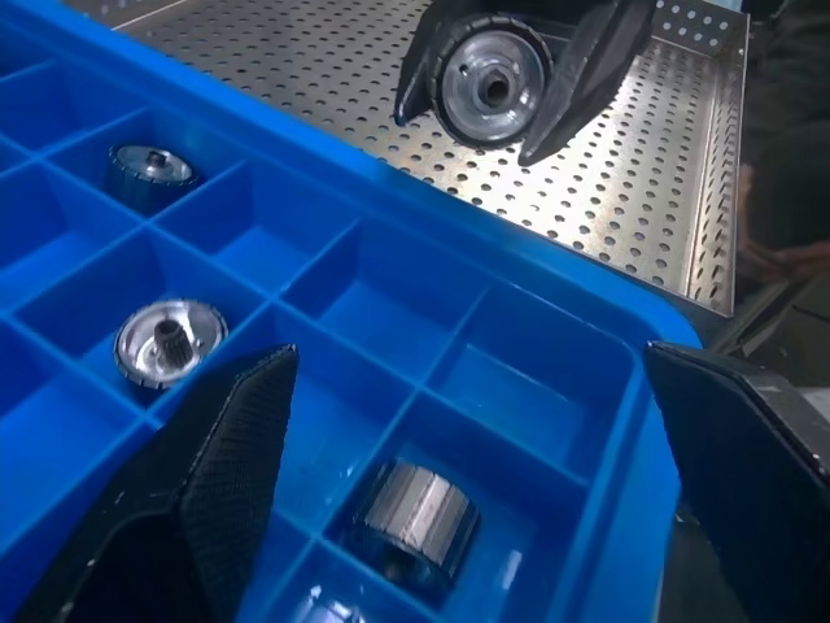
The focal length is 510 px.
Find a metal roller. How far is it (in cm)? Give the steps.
Pixel: (416, 522)
Opposite edges: (365, 503), (466, 553)
Apparent size = √((466 - 365)² + (553 - 503)²) = 113 px
Actual size ≈ 3.2 cm
Depth = focal length · actual size / apparent size = 510 · 3.2 / 113 = 14.4 cm
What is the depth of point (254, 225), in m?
0.217
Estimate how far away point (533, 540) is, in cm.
16.2
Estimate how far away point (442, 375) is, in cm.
18.4
